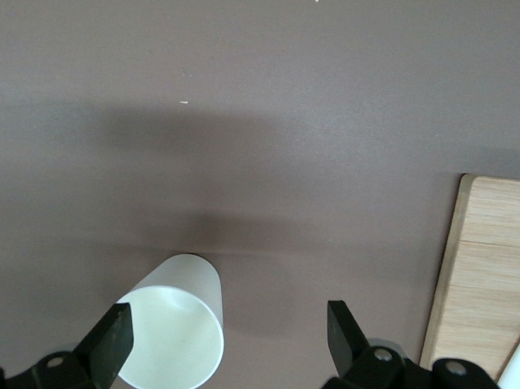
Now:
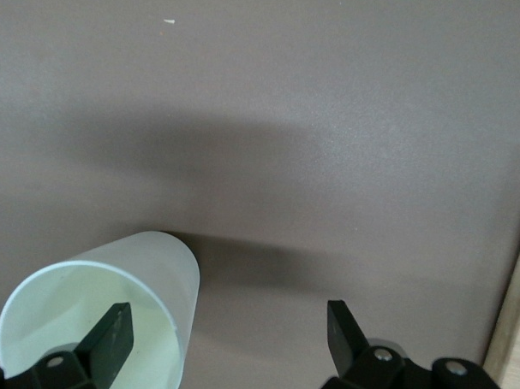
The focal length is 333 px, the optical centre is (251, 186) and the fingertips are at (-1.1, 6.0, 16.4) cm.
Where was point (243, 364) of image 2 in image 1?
[257, 344]
